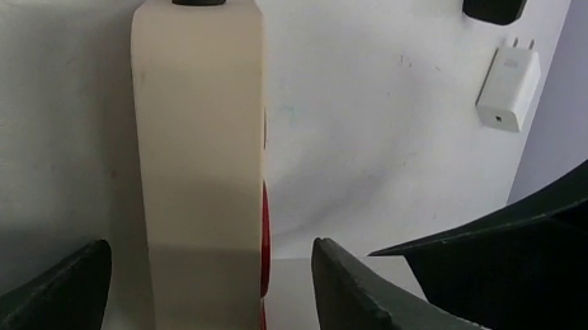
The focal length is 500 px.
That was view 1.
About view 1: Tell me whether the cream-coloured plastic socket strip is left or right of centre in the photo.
left
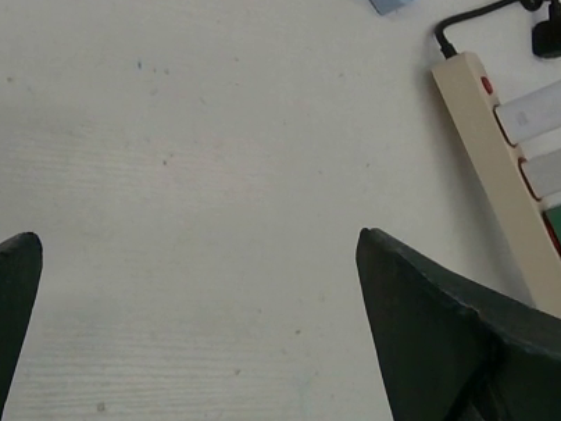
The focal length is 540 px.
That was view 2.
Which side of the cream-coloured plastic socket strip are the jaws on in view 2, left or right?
left
